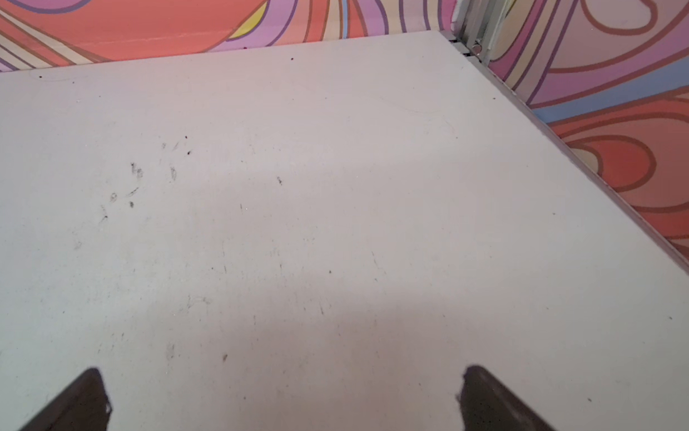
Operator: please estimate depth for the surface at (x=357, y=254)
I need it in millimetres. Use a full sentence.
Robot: The distance between the lens and the surface at (x=357, y=254) is 219 millimetres.
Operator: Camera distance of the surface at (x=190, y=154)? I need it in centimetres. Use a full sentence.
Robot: From the lens, the surface at (x=190, y=154) is about 25.3 centimetres away.
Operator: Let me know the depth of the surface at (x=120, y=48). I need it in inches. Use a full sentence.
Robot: The depth of the surface at (x=120, y=48) is 13.6 inches.
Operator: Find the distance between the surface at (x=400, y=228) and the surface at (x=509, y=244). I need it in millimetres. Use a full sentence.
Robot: The straight-line distance between the surface at (x=400, y=228) and the surface at (x=509, y=244) is 61 millimetres.
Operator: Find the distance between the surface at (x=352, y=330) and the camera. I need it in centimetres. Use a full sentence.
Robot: The distance from the camera to the surface at (x=352, y=330) is 19.1 centimetres.
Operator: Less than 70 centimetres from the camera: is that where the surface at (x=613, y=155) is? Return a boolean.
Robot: True
